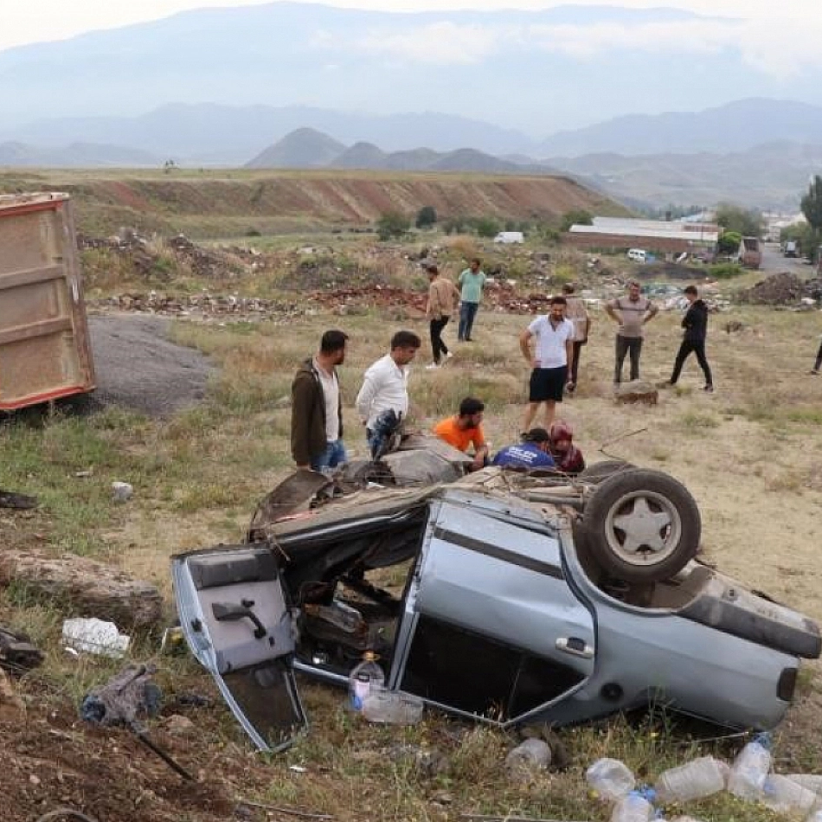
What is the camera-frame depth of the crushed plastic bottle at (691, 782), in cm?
447.3
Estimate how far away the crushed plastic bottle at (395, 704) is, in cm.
508.6
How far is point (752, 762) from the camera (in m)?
4.535
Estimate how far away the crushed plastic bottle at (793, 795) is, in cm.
448.4
